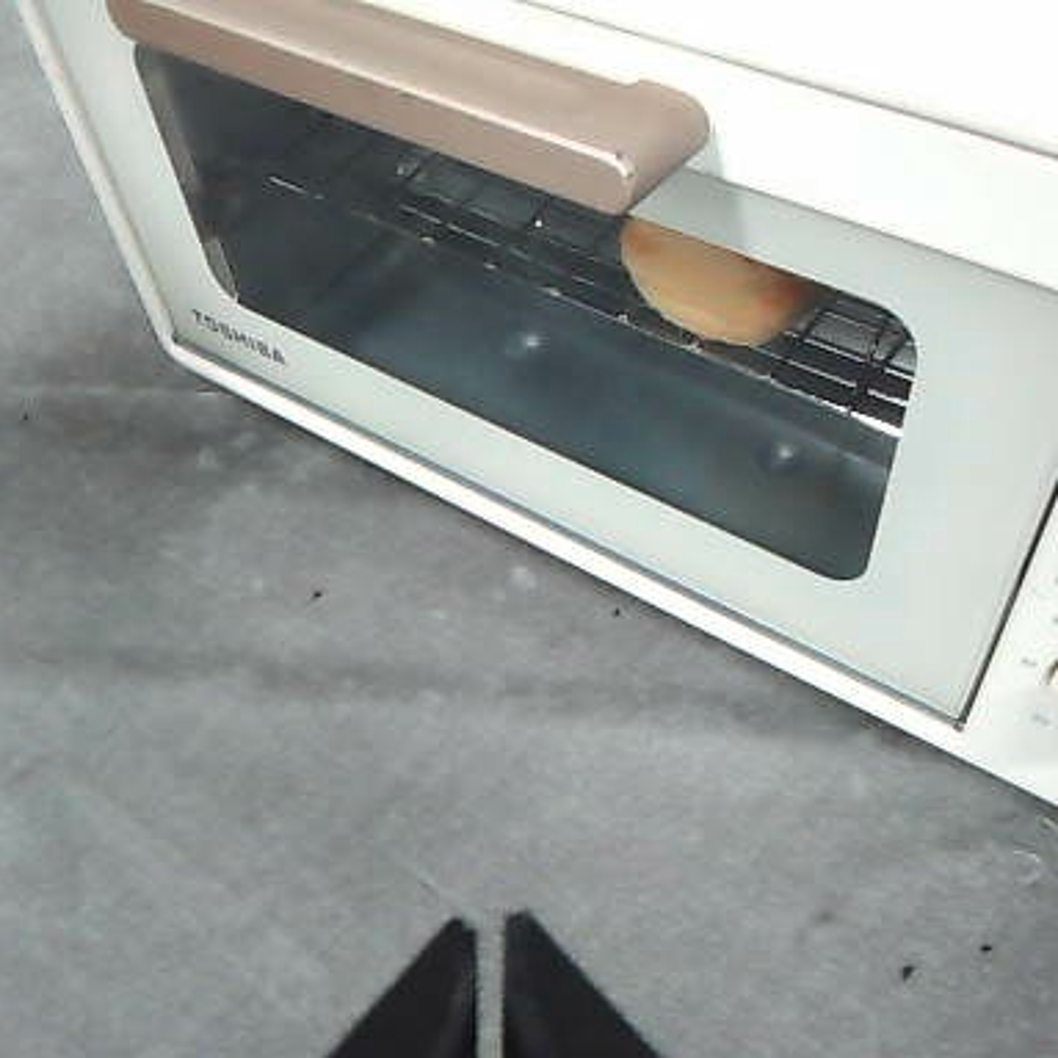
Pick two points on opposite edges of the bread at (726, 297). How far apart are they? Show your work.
Physical size ≈ 4.5 cm
Edges: (626, 260), (791, 322)
Apparent size = sqrt((791 - 626)^2 + (322 - 260)^2) = 176 px
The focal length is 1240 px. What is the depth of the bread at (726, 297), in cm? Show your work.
Distance from the camera = focal length * physical size / apparent size = 1240 * 4.5 / 176 = 31.7 cm
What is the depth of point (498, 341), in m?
0.439
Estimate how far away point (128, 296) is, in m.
0.507
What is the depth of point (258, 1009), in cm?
33.9
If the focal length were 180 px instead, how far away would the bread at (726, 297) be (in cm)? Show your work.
Distance from the camera = focal length * physical size / apparent size = 180 * 4.5 / 176 = 4.6 cm
